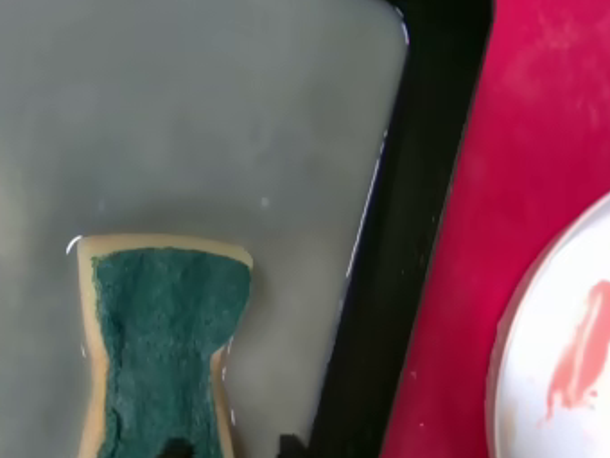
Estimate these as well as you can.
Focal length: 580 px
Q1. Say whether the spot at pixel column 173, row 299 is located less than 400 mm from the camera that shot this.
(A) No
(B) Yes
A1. B

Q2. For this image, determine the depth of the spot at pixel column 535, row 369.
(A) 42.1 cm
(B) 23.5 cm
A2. B

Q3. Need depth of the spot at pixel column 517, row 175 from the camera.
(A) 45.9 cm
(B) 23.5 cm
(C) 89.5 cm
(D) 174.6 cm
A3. B

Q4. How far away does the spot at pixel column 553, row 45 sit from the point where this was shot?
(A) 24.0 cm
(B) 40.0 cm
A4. A

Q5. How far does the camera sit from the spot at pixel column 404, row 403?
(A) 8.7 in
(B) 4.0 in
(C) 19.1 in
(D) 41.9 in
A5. A

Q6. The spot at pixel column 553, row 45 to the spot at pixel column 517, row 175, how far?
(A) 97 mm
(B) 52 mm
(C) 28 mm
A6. B

